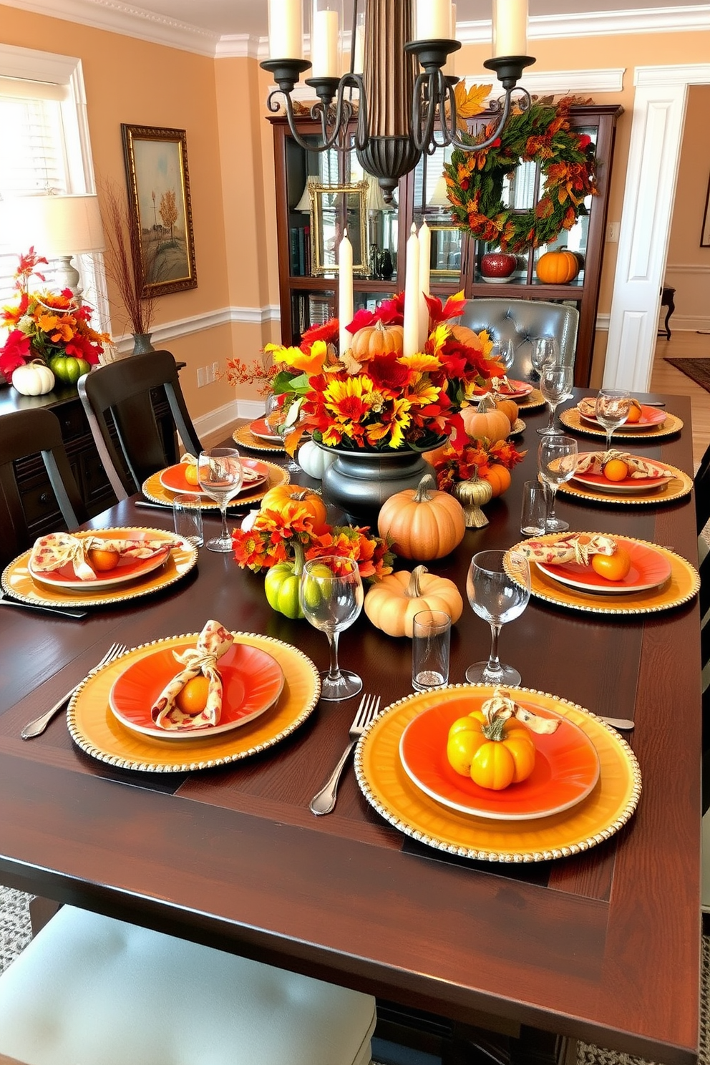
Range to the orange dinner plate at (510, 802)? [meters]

1.43

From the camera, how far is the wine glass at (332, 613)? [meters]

1.62

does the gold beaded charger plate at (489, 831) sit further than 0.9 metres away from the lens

yes

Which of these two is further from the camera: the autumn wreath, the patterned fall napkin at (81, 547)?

autumn wreath

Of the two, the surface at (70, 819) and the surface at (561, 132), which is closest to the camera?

surface at (70, 819)

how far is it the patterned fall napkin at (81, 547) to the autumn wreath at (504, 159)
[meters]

3.27

